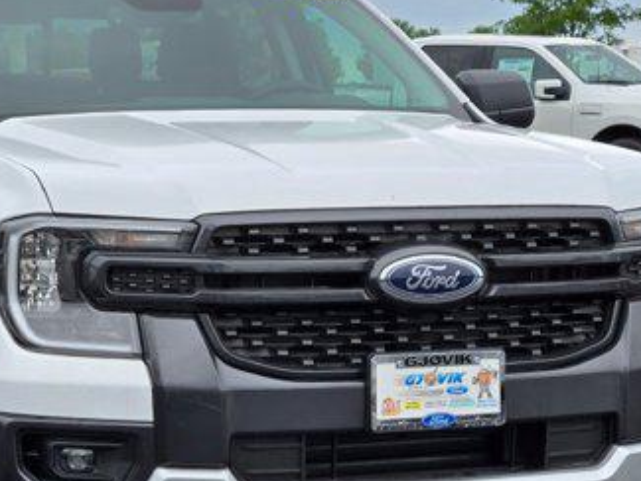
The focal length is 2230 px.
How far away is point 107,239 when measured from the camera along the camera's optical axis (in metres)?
4.99

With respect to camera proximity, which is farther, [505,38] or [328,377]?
[505,38]

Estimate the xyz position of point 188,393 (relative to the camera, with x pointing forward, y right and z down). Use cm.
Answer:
(489, -29, 34)

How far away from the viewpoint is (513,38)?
25936 millimetres

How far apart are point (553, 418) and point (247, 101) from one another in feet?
5.69

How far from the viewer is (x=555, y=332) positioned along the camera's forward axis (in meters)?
5.30

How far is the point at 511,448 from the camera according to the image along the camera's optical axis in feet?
17.1

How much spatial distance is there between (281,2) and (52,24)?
0.83m

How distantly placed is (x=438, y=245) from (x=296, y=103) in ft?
5.26

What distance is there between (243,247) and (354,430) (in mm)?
483

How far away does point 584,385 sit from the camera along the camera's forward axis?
522 cm

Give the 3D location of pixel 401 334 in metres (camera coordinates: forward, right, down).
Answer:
(5.11, 0.18, 0.21)

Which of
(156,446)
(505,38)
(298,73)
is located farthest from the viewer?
(505,38)

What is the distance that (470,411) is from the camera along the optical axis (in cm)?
512

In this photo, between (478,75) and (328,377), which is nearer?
(328,377)

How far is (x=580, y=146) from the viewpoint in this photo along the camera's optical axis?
5.87 metres

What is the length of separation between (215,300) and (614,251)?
1.01 m

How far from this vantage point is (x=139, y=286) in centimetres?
497

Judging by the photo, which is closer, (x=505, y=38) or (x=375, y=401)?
(x=375, y=401)

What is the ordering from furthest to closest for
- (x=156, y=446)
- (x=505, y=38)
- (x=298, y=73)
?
(x=505, y=38)
(x=298, y=73)
(x=156, y=446)

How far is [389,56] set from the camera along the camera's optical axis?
7.07 meters

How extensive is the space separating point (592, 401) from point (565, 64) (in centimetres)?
2072

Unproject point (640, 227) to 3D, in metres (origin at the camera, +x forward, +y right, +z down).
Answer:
(5.44, 0.77, -0.03)
